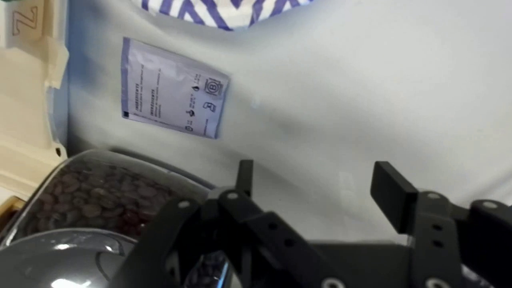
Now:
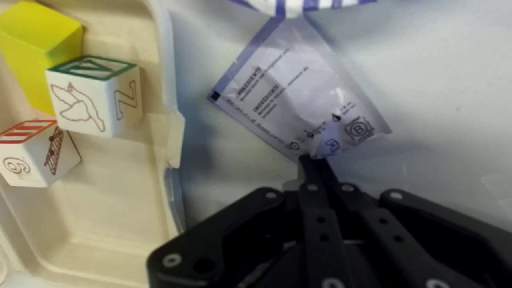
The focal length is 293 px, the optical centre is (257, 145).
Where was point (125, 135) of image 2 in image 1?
[22, 48]
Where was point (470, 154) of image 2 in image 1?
[279, 142]
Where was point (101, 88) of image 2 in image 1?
[1, 6]
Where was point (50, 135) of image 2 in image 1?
out of view
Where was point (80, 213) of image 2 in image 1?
out of view
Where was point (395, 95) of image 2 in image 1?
[237, 87]
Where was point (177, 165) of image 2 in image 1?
[57, 86]
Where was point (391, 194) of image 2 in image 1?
on the gripper
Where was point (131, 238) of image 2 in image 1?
[14, 137]
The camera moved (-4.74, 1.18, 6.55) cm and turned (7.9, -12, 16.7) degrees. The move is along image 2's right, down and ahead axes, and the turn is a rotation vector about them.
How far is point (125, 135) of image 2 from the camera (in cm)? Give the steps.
Match in image 1: (22, 48)
Lens distortion: small
With the camera's turn undone = (22, 48) rotated by (-7.9, 12, -16.7) degrees = (103, 152)
Disparity in x = 103 − 125 = -22 px
Pixels from centre = 103 − 257 = -154 px
Depth = (focal length × move right − pixels from centre × move ahead) ÷ disparity = (293 × (-4.74) − (-154) × 6.55) ÷ (-22) = (-1388.82 − (-1008.7)) ÷ (-22) = -380.12 ÷ (-22) = 17.3 cm
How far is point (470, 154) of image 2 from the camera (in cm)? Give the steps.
Match in image 1: (279, 142)
Lens distortion: small
With the camera's turn undone = (279, 142) rotated by (-7.9, 12, -16.7) degrees = (346, 167)
Disparity in x = 346 − 470 = -124 px
Pixels from centre = 346 − 257 = 89 px
Depth = (focal length × move right − pixels from centre × move ahead) ÷ disparity = (293 × (-4.74) − 89 × 6.55) ÷ (-124) = (-1388.82 − 582.95) ÷ (-124) = -1971.77 ÷ (-124) = 15.9 cm
